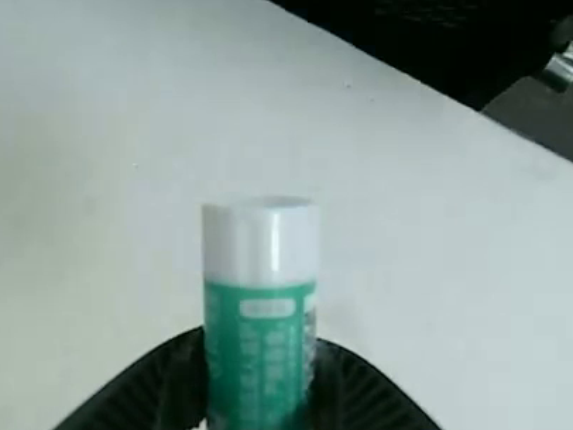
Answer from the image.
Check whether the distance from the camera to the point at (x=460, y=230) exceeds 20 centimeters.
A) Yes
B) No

A) Yes

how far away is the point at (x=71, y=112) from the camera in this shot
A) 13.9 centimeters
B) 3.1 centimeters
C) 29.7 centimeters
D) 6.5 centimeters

C) 29.7 centimeters

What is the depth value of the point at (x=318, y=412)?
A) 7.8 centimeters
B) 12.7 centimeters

B) 12.7 centimeters

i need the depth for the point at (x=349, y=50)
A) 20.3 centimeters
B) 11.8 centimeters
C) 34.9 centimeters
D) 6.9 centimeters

C) 34.9 centimeters

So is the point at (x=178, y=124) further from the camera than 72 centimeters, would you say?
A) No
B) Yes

A) No

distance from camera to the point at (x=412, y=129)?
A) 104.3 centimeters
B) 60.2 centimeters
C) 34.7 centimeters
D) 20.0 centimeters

C) 34.7 centimeters

